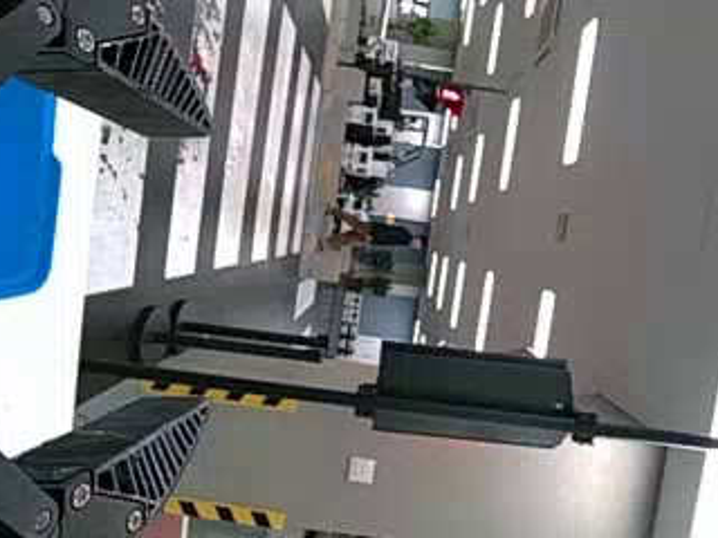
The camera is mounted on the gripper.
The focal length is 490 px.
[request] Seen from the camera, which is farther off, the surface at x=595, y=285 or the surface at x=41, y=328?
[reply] The surface at x=595, y=285
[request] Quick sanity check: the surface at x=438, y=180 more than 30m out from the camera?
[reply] No
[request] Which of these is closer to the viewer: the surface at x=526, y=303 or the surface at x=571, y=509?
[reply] The surface at x=571, y=509
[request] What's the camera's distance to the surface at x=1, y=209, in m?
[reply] 0.41m
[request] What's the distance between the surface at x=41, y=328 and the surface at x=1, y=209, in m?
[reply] 0.18m
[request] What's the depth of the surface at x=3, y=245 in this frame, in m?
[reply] 0.41m
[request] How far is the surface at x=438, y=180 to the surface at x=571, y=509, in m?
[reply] 8.77m
